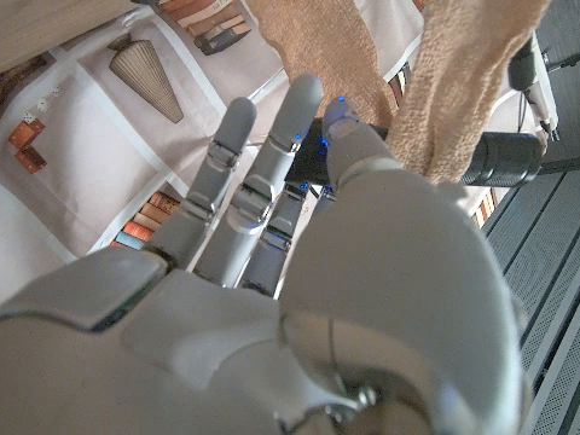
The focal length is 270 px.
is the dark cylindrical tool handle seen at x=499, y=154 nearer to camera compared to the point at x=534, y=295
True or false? true
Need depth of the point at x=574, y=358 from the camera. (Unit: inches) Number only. 41.6
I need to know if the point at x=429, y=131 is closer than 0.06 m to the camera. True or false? false
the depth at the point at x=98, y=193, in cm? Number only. 40.5
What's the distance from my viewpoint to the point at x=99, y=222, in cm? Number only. 40.6
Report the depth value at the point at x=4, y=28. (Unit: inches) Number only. 11.9
